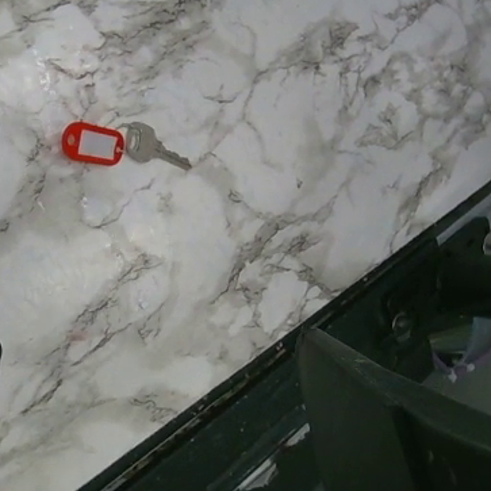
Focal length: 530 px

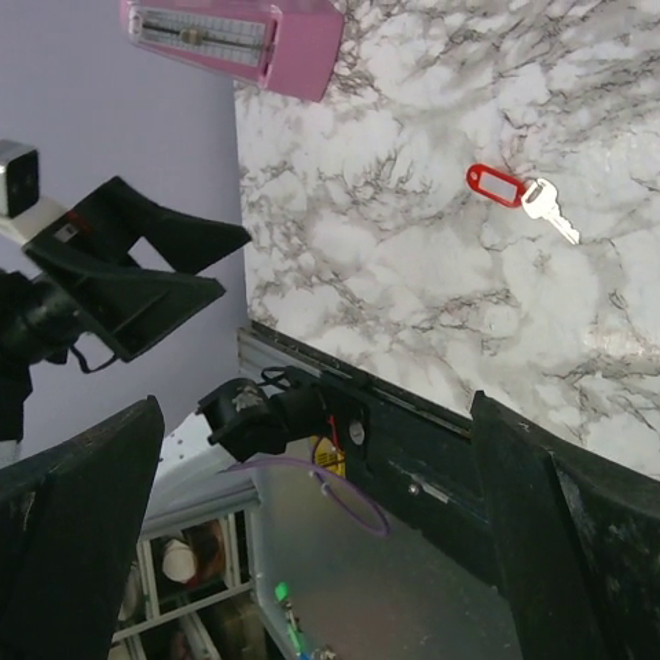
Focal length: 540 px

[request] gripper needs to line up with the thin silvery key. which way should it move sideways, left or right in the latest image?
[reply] right
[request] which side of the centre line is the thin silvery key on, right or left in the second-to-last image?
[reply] left
